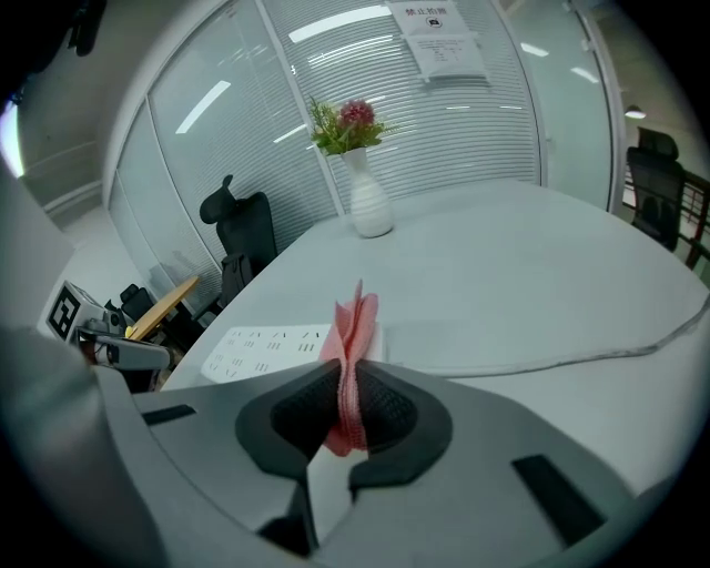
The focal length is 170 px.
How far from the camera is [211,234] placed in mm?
1024

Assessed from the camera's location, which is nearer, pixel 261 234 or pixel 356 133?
pixel 356 133

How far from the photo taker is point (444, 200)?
1.656 ft

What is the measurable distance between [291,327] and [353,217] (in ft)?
1.038

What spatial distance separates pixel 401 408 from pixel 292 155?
38.64 inches

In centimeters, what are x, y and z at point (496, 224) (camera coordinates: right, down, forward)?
(29.7, -11.5, 27.1)

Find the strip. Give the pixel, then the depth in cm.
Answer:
(273, 351), 15.6 cm

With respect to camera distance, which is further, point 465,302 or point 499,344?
point 465,302

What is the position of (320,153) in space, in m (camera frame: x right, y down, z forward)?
(-0.147, -0.593, 0.664)

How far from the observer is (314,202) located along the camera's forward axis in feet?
2.692

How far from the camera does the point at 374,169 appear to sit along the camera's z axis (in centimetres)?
67.9

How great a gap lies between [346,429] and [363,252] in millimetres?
310

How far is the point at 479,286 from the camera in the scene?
0.172 metres

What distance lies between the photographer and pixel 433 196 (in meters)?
0.583

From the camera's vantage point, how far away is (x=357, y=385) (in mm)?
99

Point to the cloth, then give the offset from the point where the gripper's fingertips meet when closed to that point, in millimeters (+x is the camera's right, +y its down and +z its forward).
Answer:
(351, 358), offset (7, -3, -5)

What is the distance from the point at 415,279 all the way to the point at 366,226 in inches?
8.45

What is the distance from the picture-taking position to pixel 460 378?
0.348 feet

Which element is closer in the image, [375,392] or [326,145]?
[375,392]
